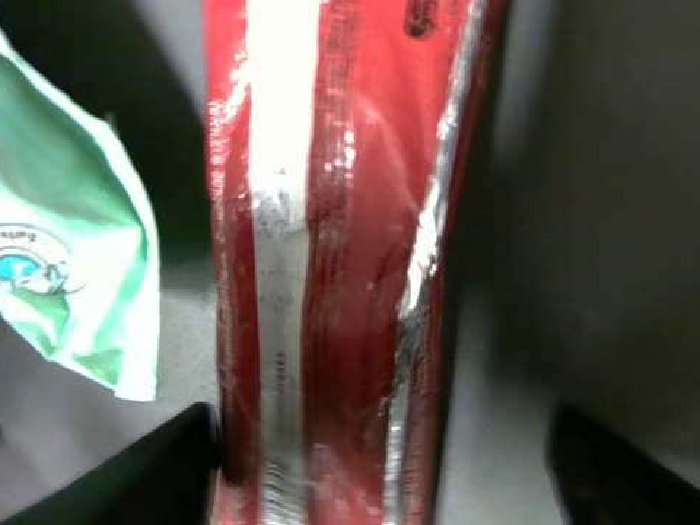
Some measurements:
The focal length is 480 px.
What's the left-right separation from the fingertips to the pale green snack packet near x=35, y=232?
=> 5.4 cm left.
